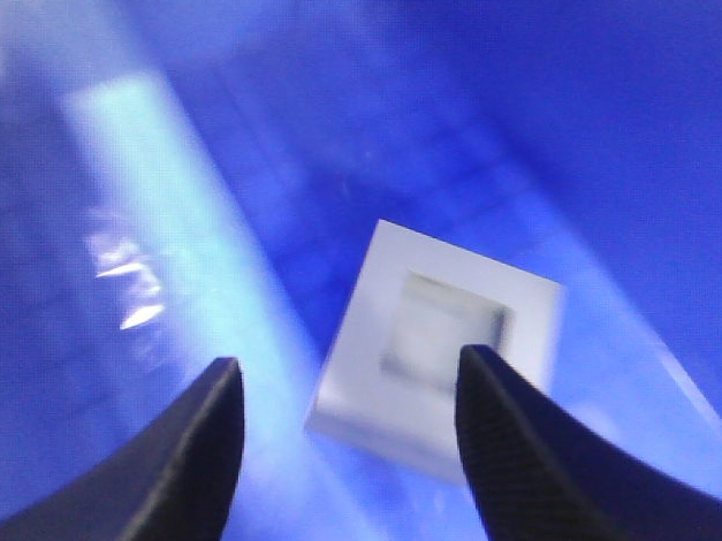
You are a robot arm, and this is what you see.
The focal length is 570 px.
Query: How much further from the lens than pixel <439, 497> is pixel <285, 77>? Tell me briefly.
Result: How much farther pixel <285, 77> is than pixel <439, 497> from the camera: 105 millimetres.
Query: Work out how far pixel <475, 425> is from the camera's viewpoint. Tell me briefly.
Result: The z-distance from the camera to pixel <475, 425> is 113 millimetres.
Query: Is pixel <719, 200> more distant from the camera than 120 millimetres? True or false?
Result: True
